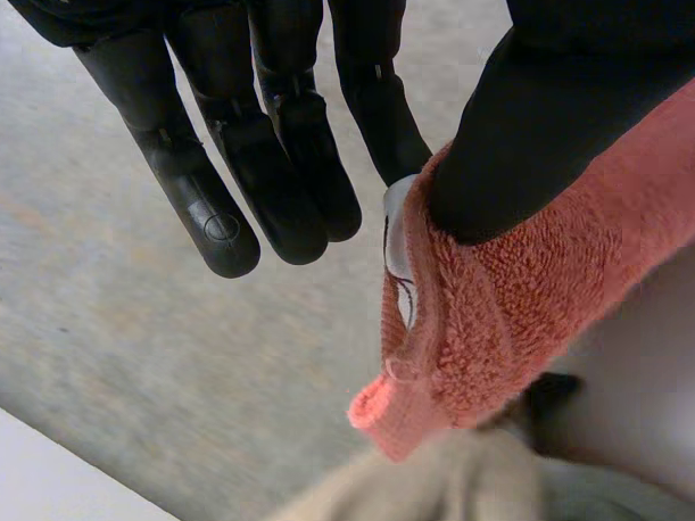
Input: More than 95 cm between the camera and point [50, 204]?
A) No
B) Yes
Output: A
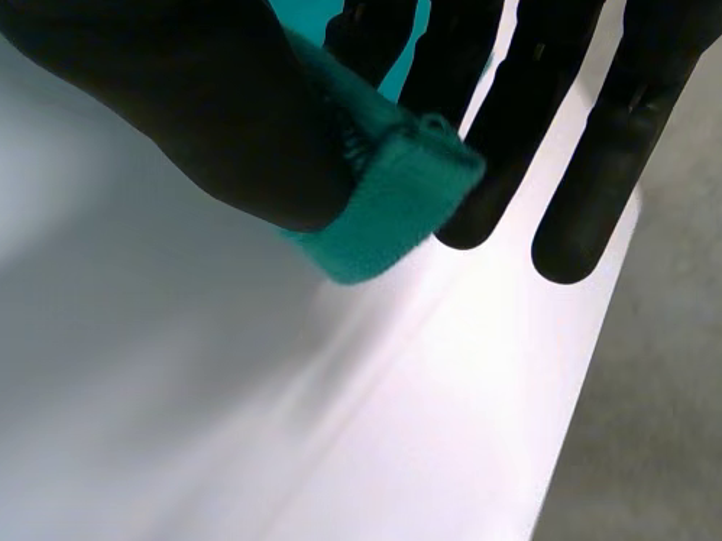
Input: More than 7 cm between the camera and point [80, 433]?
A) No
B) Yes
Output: B
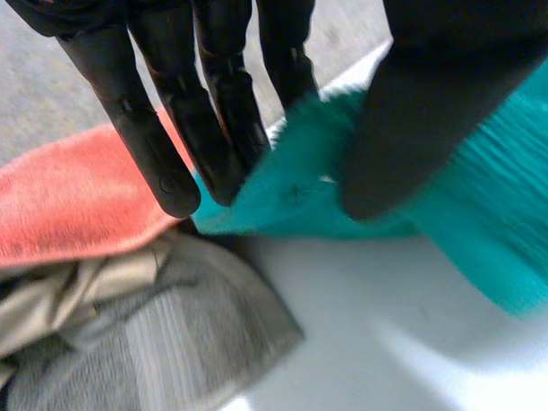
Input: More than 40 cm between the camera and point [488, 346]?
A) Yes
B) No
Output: B
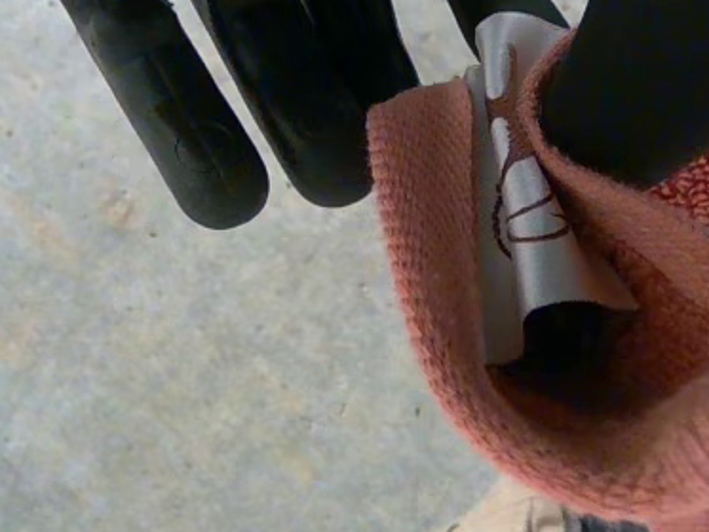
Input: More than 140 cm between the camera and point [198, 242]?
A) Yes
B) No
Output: B
